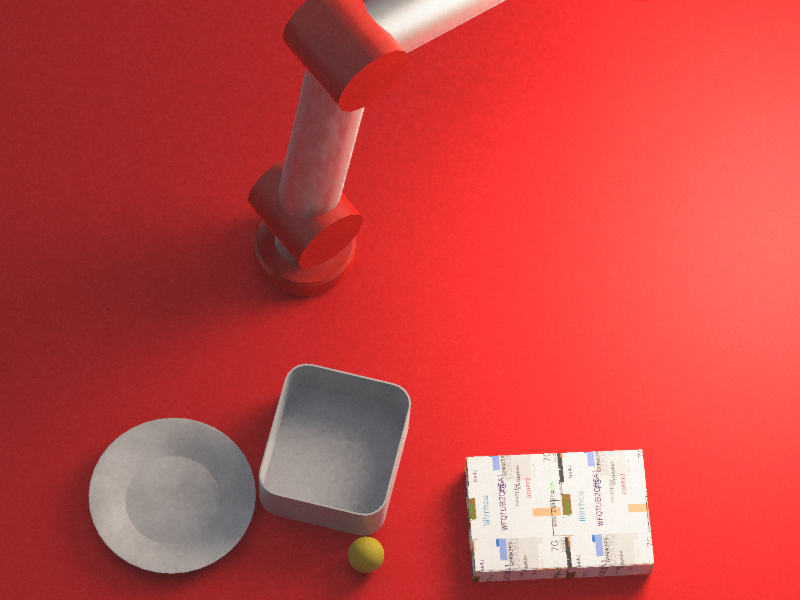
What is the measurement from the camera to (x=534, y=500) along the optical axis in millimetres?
3418

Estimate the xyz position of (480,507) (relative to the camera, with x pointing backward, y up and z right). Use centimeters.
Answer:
(-341.1, -24.6, 9.6)

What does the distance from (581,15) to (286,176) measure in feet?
1.84

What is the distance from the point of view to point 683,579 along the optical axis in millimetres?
3420

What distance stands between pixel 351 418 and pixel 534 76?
0.54 meters

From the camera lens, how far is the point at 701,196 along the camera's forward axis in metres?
3.64

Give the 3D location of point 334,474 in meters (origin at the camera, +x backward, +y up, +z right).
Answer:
(-3.457, -0.210, -0.079)

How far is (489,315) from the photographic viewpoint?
3.56 m

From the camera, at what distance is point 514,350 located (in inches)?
139.34

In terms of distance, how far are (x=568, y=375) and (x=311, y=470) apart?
340 millimetres

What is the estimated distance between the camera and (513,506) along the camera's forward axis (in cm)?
341.4

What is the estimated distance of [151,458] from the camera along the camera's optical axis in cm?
345.4

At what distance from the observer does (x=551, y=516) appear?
3.41 m

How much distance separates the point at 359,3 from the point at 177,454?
2.053 feet
